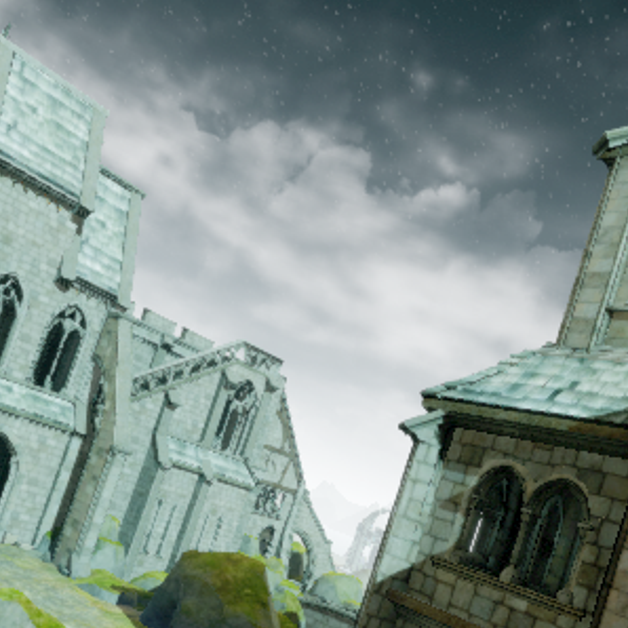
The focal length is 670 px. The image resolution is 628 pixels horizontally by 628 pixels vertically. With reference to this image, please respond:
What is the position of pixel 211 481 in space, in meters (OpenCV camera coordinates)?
(-5.67, 9.33, 35.86)

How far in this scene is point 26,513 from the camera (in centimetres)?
2904

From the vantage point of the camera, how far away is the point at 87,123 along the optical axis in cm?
3344

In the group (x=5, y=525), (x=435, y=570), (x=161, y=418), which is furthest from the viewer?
(x=161, y=418)

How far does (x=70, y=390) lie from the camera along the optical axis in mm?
31330

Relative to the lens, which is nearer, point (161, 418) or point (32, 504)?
point (32, 504)

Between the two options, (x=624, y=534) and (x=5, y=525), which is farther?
(x=5, y=525)

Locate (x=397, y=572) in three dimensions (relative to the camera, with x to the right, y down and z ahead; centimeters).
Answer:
(146, 457, 1140)

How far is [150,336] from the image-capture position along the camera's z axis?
37743 millimetres

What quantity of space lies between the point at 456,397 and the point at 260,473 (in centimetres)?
3327

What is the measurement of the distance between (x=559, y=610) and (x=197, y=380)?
29.5 meters

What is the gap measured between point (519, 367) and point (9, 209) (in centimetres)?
2456

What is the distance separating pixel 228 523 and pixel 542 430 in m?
30.3

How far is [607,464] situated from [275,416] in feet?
120

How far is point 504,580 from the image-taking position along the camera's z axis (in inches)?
407

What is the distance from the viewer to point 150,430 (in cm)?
3522

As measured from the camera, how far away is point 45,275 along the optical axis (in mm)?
30515

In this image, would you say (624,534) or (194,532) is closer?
(624,534)

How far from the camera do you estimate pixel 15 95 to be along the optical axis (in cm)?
3063

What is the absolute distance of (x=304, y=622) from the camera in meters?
37.7

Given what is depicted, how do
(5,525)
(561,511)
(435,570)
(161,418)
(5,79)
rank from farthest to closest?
(161,418)
(5,79)
(5,525)
(561,511)
(435,570)

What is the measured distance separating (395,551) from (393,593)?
727 millimetres

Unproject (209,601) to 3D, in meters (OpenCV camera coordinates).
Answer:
(-3.71, 10.24, 22.41)
